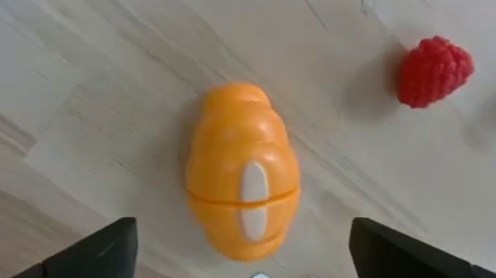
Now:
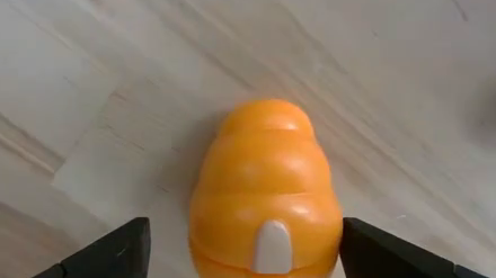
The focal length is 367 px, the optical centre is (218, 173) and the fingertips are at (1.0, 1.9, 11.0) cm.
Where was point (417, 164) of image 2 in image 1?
[308, 135]
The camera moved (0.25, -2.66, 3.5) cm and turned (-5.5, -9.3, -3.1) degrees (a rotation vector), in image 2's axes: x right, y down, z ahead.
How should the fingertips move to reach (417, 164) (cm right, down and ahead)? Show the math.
Same point in image 1: (308, 135)
Lens distortion: small
Corrected for the turn = (308, 135) rotated by (5.5, 9.3, 3.1) degrees = (379, 103)
Parallax in y = 103 - 164 = -61 px
Pixels from centre = 103 - 173 = -70 px
Depth = (focal length * move down - pixels from centre * move ahead) / parallax = (367 * (-2.66) - (-70) * 3.5) / (-61) = (-976.22 - (-245)) / (-61) = -731.22 / (-61) = 12.0 cm
Right of the camera = (x - centre x) * depth / focal length = (417 - 218) * 12.0 / 367 = 6.5 cm
Down from the camera = (y - centre y) * depth / focal length = (164 - 173) * 12.0 / 367 = -0.3 cm
Offset = (right, down, depth) - fingertips = (6.5, -0.3, 12.0) - (1.0, 1.9, 11.0) = (5.5, -2.2, 1.0) cm
Between the fingers? no
